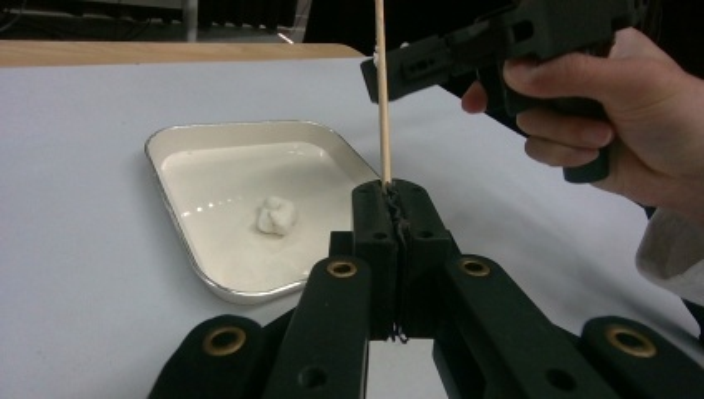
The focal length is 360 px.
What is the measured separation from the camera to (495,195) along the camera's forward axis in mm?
357

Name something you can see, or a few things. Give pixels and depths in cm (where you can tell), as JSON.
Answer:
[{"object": "thin wooden skewer", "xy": [382, 82]}, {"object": "white metal tray", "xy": [178, 138], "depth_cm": 25.4}]

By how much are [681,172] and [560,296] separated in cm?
12.1

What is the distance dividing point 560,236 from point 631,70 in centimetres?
20.8

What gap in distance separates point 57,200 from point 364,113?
29.1 centimetres

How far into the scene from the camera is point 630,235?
38.1 cm

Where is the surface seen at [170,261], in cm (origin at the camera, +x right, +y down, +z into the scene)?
(-9.8, 3.3, 19.2)

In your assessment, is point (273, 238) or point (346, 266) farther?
point (273, 238)

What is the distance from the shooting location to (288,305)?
195mm

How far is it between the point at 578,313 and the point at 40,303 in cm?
32.2

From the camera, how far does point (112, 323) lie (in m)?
0.16

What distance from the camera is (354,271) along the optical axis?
74 mm

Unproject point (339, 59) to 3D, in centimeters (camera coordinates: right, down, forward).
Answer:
(-1.8, -20.4, 52.2)

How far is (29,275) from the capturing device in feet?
0.54

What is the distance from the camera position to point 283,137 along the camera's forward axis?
30.6 cm

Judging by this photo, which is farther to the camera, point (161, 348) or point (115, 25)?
point (115, 25)

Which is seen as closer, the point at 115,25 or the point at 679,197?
the point at 679,197

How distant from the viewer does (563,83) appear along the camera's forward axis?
0.549 ft
